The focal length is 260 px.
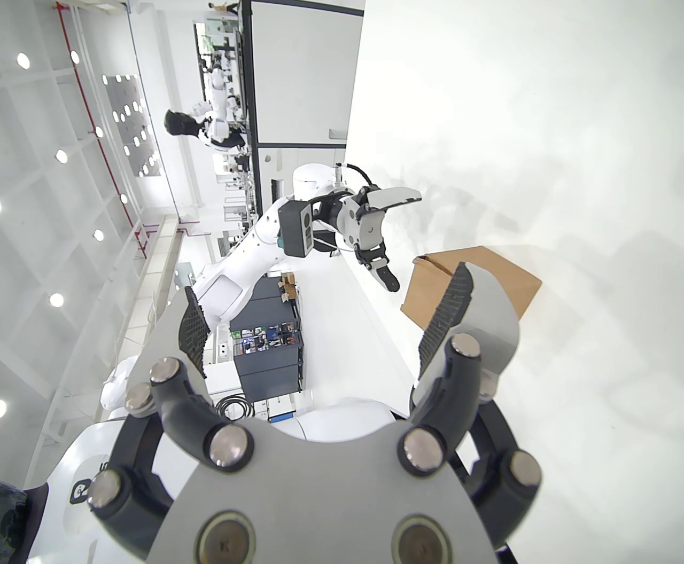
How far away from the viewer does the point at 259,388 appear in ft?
11.92

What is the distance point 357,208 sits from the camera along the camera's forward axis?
0.34 meters

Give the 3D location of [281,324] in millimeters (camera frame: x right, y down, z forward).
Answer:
(-639, 669, 3312)

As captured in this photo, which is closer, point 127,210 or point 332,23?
point 332,23

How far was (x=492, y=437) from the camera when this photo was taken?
0.07 m

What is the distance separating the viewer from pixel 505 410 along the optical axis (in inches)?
11.34

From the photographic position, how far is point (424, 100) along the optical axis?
1.170 ft

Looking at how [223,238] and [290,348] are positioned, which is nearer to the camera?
[290,348]

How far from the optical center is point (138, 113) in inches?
192.11

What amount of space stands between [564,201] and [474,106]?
153mm

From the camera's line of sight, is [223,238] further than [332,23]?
Yes

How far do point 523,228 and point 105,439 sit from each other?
64.3 centimetres

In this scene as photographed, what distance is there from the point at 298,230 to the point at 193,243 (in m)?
6.43

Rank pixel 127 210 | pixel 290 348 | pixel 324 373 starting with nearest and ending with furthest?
pixel 324 373, pixel 290 348, pixel 127 210

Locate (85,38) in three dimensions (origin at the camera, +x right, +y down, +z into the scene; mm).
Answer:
(-4329, -4172, 3965)

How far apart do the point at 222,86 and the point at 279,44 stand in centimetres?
130.5

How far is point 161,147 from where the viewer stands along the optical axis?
201.60 inches

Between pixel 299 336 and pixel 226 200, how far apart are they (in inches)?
148.24

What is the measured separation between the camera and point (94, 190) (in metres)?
4.52

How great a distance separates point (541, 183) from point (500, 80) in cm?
11.9

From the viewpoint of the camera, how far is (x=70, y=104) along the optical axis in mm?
4045

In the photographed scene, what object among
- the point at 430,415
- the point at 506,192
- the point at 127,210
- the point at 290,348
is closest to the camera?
the point at 430,415

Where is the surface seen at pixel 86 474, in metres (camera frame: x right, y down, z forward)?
(-0.346, 0.287, 0.331)
